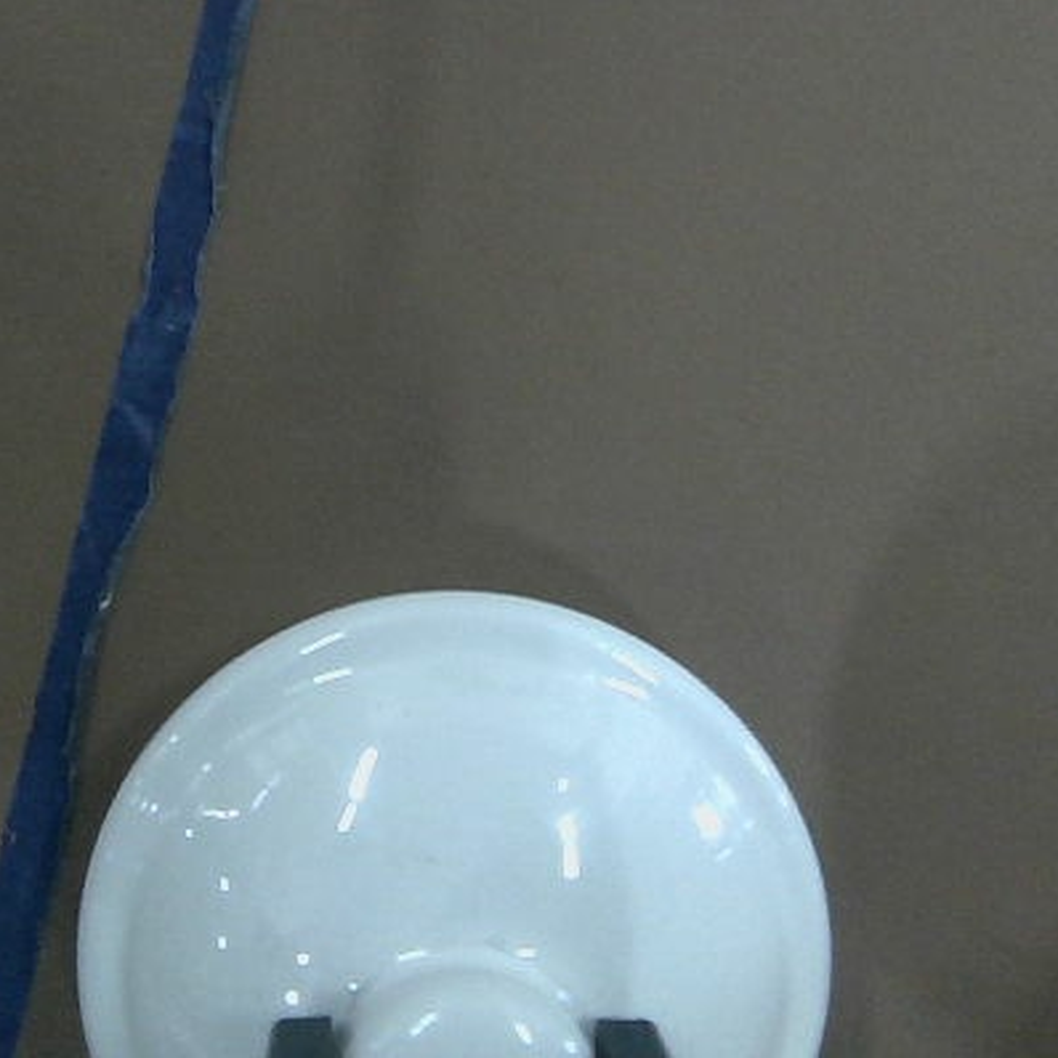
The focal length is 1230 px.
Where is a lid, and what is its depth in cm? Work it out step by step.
Location: (458, 822)
Edges: (105, 825), (804, 825)
Span in the image = 804 - 105 = 699 px
Real span ≈ 10.0 cm
Distance from the camera = focal length × real span / span in the image = 1230 × 10.0 / 699 = 17.6 cm
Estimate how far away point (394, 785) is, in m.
0.17
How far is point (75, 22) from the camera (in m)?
0.18
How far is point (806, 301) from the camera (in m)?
0.19
